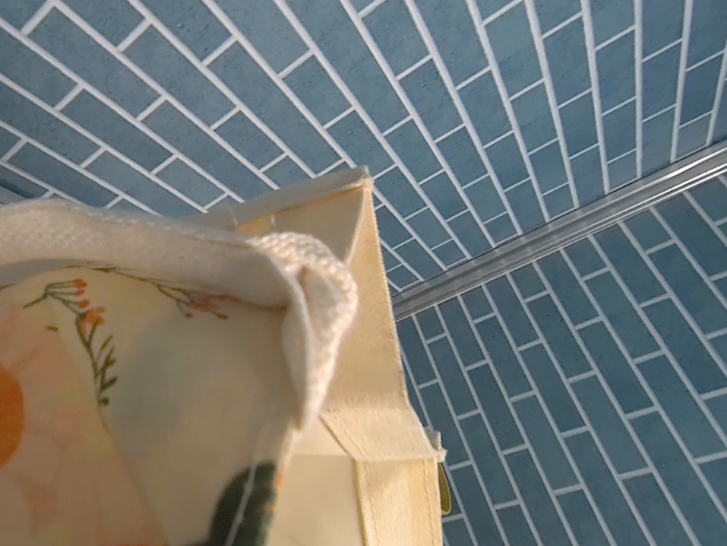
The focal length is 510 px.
larger camera distance point [41, 120] or point [709, 68]: Point [709, 68]
point [254, 524] camera range: 2.9 inches
depth to point [545, 100]: 25.0 inches
